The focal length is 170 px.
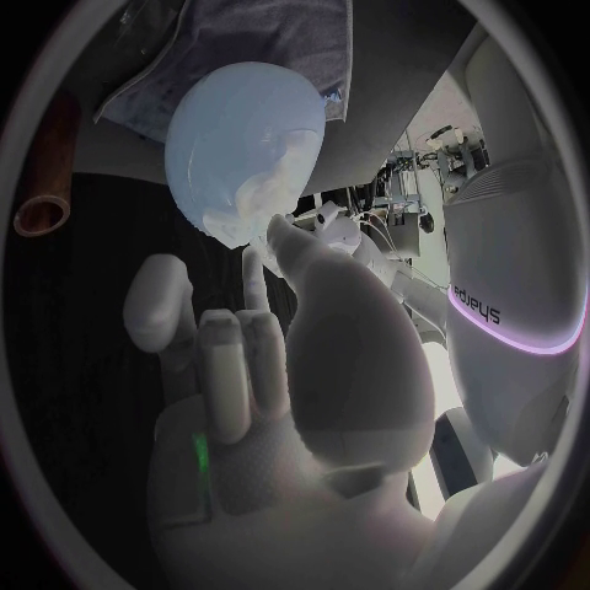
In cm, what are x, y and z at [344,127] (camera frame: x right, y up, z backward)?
(12.0, 29.5, -28.1)

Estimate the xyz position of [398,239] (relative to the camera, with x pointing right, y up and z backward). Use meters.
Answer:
(0.964, 0.395, -1.250)

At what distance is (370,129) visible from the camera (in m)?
0.281

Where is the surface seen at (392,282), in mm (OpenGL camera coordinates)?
(333, 32, -477)

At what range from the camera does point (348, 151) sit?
380mm

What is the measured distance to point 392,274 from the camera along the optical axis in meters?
0.471

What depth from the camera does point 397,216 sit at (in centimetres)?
122.6

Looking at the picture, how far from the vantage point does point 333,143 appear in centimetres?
33.9

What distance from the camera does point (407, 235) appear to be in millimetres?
1213

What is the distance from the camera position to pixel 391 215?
4.059 ft

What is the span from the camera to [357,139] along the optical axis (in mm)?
322

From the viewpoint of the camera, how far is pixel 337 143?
342 mm
